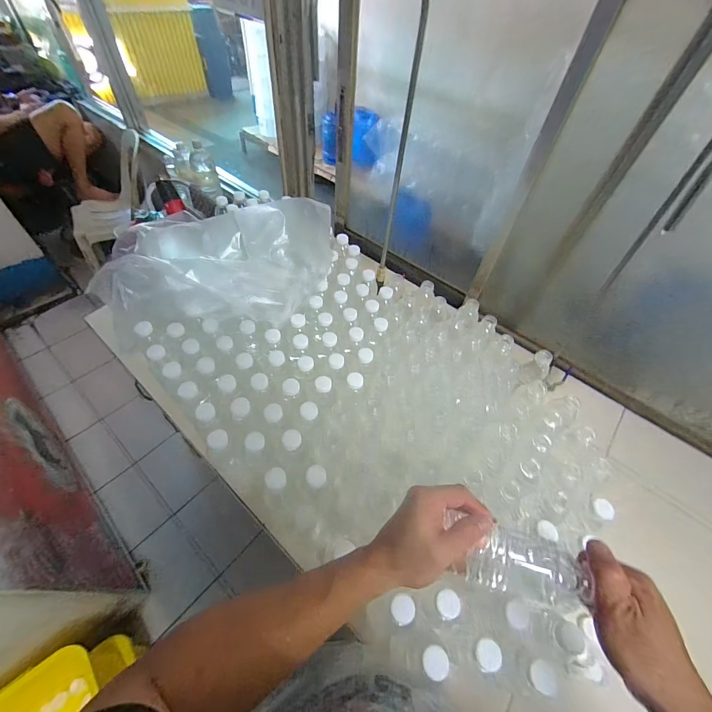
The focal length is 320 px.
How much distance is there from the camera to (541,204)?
2.383ft

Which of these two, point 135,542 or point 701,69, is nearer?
point 701,69

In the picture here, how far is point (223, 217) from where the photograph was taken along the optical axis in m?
0.698

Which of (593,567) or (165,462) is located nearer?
(593,567)

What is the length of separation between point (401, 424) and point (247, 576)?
3.498 feet

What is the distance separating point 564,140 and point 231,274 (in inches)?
28.23

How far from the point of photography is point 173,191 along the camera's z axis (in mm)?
1238

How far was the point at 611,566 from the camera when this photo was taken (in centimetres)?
29.7

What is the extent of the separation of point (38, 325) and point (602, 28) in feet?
8.776

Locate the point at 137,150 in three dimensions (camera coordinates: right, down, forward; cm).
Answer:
(-117.6, -110.3, 173.3)

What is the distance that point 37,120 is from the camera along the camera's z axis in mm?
1730

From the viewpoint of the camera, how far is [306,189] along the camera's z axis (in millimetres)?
1195

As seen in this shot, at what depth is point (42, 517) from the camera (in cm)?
83.8

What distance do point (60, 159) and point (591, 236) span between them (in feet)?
8.892

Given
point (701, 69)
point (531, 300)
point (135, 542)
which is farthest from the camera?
point (135, 542)

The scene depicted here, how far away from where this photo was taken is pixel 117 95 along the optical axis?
1741mm

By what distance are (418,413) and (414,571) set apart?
31.4 centimetres

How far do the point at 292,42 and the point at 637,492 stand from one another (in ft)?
4.775

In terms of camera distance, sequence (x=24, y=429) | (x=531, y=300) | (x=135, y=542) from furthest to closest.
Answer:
(x=135, y=542)
(x=24, y=429)
(x=531, y=300)

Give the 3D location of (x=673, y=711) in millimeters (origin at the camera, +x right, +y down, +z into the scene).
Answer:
(243, 272, 247)

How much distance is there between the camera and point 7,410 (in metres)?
1.135

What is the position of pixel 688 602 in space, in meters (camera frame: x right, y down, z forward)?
(0.711, 0.527, 0.688)
